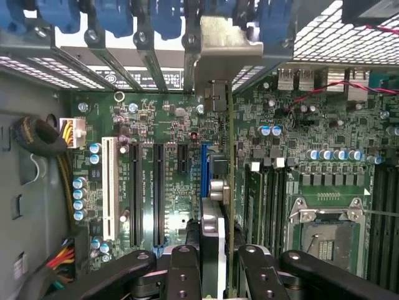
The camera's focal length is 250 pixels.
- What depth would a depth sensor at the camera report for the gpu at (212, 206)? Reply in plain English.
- Approximately 5.4 in.
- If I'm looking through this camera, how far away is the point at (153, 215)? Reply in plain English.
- It's roughly 8.5 in from the lens.
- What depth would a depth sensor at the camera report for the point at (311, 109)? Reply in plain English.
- 8.1 in, roughly.
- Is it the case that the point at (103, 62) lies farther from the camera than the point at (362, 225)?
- No
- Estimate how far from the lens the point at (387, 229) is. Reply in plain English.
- Close to 9.1 in.
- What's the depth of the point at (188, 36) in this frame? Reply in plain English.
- Somewhere near 4.0 in.
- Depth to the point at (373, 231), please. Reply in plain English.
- The depth is 9.1 in.
